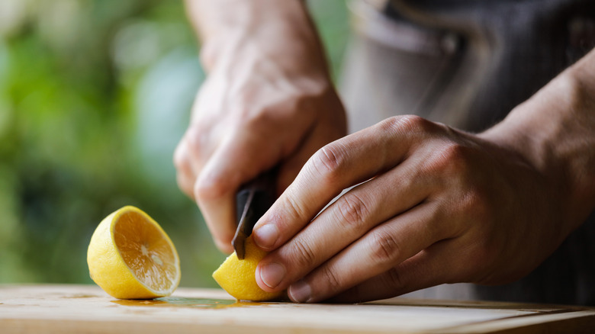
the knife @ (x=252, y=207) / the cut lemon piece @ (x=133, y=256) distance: 6.4 cm
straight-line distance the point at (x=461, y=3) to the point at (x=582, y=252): 16.6 cm
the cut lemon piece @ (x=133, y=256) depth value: 44.5 cm
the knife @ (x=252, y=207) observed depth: 44.7 cm
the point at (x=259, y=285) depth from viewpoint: 40.6 cm
